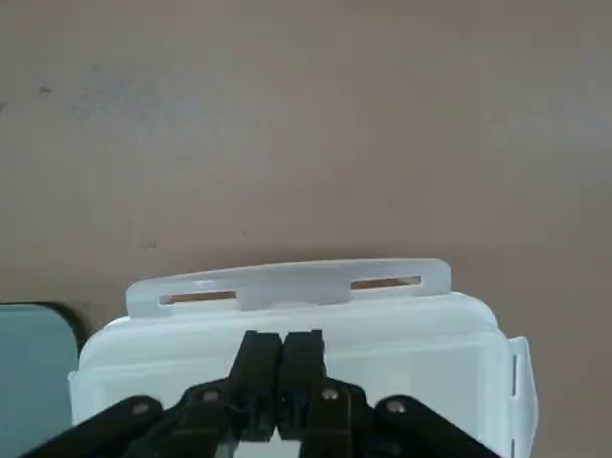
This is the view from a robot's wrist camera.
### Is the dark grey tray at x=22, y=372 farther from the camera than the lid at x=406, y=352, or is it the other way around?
dark grey tray

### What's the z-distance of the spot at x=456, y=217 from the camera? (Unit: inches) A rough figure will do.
13

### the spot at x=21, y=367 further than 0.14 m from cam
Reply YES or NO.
YES

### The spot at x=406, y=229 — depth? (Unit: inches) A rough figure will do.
13

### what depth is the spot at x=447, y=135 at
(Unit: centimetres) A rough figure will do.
32

